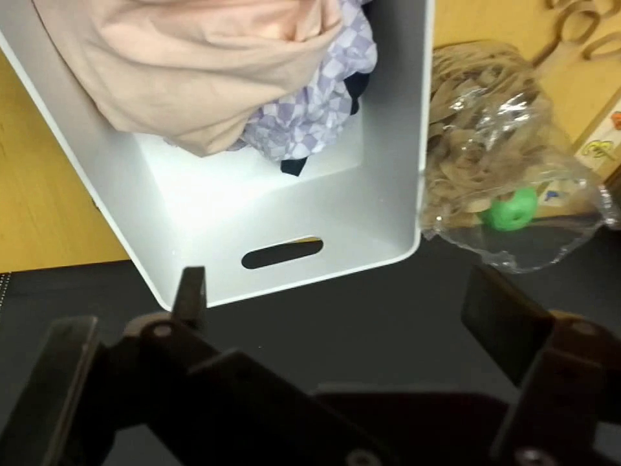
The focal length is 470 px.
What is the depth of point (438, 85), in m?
0.47
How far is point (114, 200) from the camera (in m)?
0.45
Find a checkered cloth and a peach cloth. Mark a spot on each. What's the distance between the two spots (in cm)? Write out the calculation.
Checkered cloth: pixel (295, 125), depth ~ 41.4 cm
Peach cloth: pixel (180, 63), depth ~ 33.9 cm
Difference in the image plane ~ 9.2 cm
Depth difference = 41.4 - 33.9 = 7.5 cm
Total distance = sqrt(difference in the image plane**2 + depth difference**2) = sqrt(9.2**2 + 7.5**2) = 11.9 cm
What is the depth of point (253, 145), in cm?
43.2
